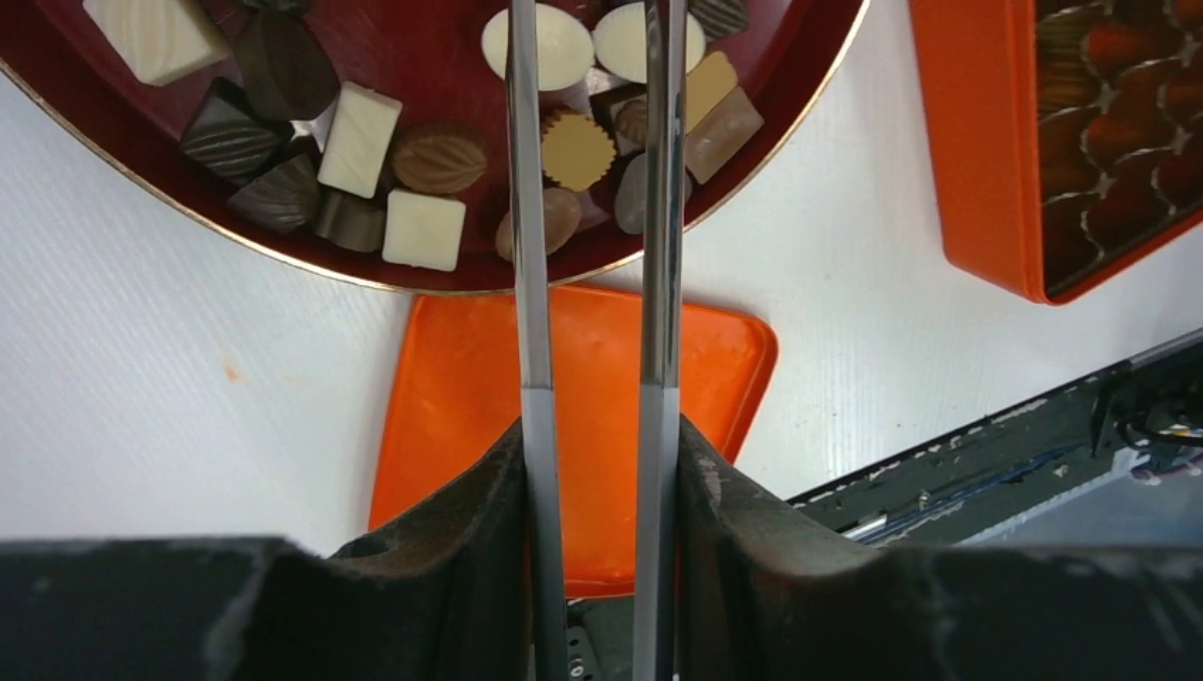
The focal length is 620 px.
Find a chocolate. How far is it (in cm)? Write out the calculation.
Location: (290, 78)
Opposite edges: (244, 83), (322, 50)
Span in pixels = √((322 - 244)² + (83 - 50)²) = 85 px
Physical span ≈ 2.7 cm
Depth = focal length × physical span / span in pixels = 620 × 2.7 / 85 = 19.7 cm
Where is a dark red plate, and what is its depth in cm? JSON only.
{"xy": [403, 46], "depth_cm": 21.3}
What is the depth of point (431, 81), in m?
0.220
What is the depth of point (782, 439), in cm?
36.8
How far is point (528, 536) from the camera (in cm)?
9.0
